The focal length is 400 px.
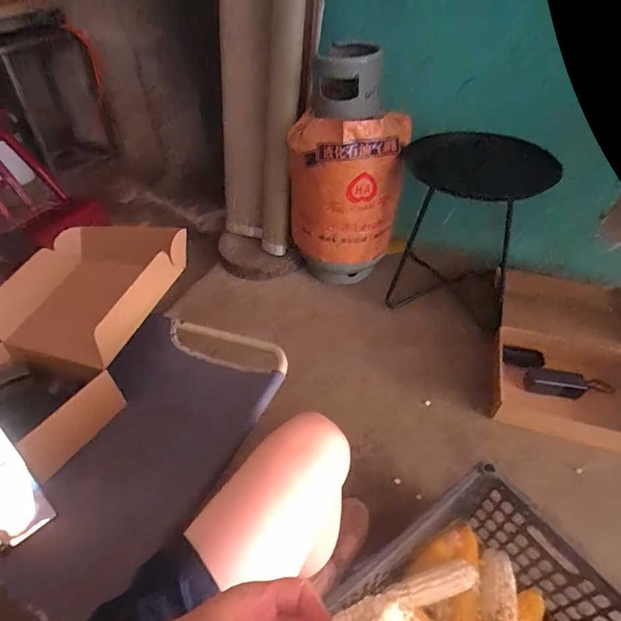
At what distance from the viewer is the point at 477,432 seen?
3.199 ft

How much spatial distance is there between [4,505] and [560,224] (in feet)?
5.14

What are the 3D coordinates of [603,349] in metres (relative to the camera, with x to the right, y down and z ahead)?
(0.771, 0.103, 1.059)

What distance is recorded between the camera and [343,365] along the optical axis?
1.16 m

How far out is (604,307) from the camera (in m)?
1.27

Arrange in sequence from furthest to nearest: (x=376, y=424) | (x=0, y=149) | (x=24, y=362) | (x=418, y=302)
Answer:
1. (x=0, y=149)
2. (x=418, y=302)
3. (x=376, y=424)
4. (x=24, y=362)

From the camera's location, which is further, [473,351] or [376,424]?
[473,351]

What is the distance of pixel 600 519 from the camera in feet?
2.82

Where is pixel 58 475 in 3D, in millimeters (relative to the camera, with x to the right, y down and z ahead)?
(-403, 264, 643)

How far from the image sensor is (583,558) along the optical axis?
588 millimetres

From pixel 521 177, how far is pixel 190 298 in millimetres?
1110

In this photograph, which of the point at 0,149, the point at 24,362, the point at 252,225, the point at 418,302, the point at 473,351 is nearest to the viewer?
the point at 24,362

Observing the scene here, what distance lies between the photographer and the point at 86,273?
0.95 metres

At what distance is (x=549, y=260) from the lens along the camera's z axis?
1.39 metres

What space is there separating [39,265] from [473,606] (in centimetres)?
116.3

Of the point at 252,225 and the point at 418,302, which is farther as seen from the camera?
the point at 252,225

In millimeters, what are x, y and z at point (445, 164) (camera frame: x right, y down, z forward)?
(409, -441, 1215)

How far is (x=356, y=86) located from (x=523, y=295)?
0.94 metres

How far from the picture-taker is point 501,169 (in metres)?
1.24

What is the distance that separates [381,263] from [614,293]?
72.7 centimetres

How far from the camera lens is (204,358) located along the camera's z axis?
744 millimetres

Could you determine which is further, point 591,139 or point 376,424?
point 591,139

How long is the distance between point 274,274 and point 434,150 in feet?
2.08
